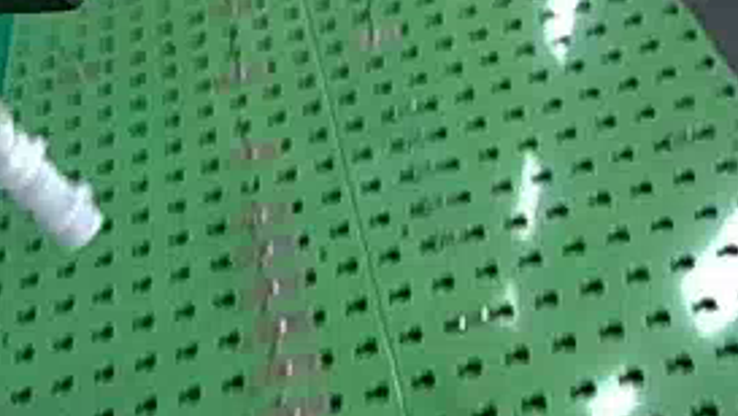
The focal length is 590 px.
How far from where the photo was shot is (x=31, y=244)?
76.6 cm

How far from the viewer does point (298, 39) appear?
2.896ft

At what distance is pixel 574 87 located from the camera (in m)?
0.756

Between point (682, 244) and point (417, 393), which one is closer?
point (417, 393)

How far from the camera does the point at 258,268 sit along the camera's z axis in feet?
2.264

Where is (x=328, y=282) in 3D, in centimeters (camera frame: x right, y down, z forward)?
(-4.6, 8.6, 66.8)

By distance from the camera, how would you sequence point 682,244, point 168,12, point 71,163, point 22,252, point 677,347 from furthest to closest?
point 168,12 → point 71,163 → point 22,252 → point 682,244 → point 677,347

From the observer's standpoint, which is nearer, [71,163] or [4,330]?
[4,330]

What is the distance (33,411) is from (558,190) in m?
0.650

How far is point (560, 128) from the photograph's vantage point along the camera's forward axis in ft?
2.386

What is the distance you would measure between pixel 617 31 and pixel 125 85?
709mm

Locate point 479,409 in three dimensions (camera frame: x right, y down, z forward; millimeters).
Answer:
(110, 201, 569)

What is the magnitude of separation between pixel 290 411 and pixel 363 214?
24.4 cm

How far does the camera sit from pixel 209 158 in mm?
792

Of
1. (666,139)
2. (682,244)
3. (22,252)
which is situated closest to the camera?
(682,244)

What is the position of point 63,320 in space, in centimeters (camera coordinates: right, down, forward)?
(-36.9, 13.6, 69.7)

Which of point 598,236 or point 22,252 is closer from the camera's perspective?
point 598,236

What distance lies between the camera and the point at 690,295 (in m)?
0.595

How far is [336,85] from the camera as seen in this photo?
2.702 ft

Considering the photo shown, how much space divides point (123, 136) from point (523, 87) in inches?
21.94

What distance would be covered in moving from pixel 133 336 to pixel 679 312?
0.600m

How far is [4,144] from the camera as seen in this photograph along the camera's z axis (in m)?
0.386

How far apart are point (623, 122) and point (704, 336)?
275mm
